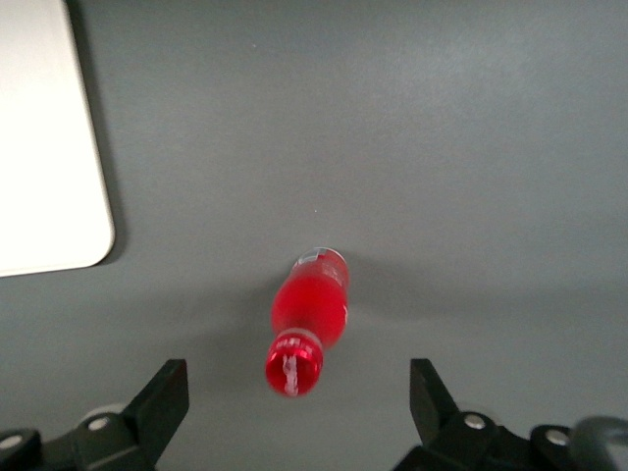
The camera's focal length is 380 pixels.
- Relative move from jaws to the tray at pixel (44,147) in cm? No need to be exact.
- left 24 cm / up 11 cm / forward 20 cm
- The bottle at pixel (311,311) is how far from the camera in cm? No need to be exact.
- about 22 cm
